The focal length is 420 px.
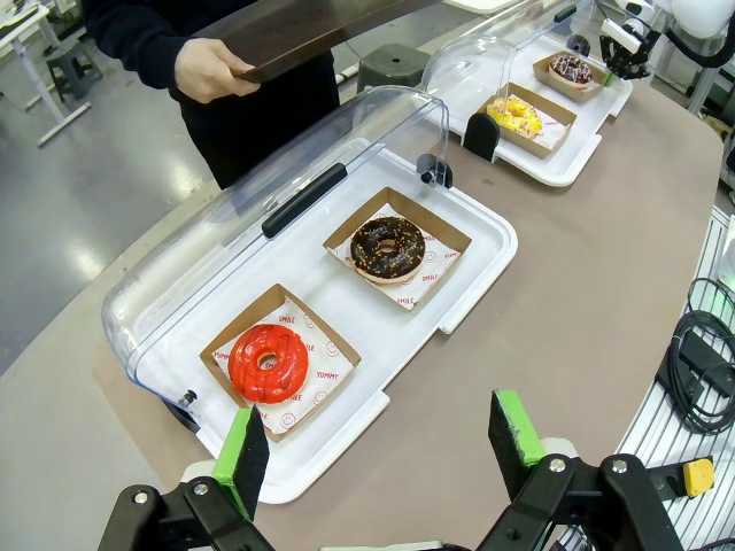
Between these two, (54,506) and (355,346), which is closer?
(355,346)

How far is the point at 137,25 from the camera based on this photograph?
16.27 inches

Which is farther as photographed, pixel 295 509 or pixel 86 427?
pixel 86 427

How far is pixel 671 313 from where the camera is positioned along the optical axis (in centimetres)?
48.1

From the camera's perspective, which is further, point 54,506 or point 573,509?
point 54,506

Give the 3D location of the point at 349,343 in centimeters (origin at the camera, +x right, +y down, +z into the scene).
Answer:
(-2.0, 7.1, 47.5)

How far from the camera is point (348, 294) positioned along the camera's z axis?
505 mm

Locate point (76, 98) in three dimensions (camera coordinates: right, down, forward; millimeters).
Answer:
(-2063, -1303, 2233)

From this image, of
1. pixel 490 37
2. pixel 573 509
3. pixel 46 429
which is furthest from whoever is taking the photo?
pixel 46 429

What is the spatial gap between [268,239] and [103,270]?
5.130 ft

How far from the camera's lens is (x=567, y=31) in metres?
0.763

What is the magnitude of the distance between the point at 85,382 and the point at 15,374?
1.476ft

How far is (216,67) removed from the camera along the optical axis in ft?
1.247

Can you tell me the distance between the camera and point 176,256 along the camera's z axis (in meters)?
0.336

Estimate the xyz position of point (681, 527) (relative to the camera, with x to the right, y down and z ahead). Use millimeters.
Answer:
(514, 402, 449)

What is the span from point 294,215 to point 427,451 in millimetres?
282

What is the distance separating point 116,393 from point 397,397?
0.370 m

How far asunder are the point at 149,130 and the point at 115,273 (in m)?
0.941

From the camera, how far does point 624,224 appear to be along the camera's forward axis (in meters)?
0.556

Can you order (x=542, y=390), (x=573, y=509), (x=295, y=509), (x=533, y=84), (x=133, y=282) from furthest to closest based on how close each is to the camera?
1. (x=533, y=84)
2. (x=542, y=390)
3. (x=295, y=509)
4. (x=133, y=282)
5. (x=573, y=509)

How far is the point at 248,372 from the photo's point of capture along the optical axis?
43.1 cm

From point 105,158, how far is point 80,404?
4.404 feet

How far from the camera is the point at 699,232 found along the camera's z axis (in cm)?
54.6
